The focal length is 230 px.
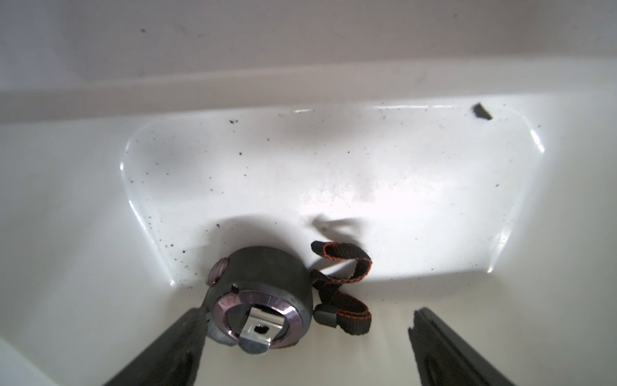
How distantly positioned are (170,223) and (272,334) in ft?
0.276

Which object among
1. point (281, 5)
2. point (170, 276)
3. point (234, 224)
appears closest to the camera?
point (281, 5)

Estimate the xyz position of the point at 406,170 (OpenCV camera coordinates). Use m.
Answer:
(0.051, -0.011, 0.116)

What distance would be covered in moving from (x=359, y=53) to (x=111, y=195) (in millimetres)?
140

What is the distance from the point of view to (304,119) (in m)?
0.106

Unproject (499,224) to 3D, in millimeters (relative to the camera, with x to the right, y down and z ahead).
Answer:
(113, 17, 134)

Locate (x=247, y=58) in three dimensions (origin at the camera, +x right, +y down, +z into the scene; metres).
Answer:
(-0.026, -0.054, 0.095)

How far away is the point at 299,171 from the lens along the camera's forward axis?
0.117 m

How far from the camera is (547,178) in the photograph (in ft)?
0.391

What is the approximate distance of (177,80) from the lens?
0.327 feet

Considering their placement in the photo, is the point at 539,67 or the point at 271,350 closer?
the point at 539,67

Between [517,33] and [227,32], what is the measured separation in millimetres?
117

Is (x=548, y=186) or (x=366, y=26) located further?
(x=548, y=186)

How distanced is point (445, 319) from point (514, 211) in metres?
0.074

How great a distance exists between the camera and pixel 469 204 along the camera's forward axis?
5.01 inches

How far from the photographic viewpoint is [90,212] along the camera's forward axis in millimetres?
113

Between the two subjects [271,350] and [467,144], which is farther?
[271,350]

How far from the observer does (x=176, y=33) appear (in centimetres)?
9.2

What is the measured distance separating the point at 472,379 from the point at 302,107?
4.20 inches

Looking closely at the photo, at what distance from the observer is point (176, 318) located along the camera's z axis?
15.9cm

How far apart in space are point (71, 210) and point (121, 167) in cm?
2.7

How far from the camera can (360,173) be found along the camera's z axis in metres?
0.117

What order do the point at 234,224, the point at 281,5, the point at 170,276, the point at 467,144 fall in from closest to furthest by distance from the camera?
the point at 281,5, the point at 467,144, the point at 234,224, the point at 170,276
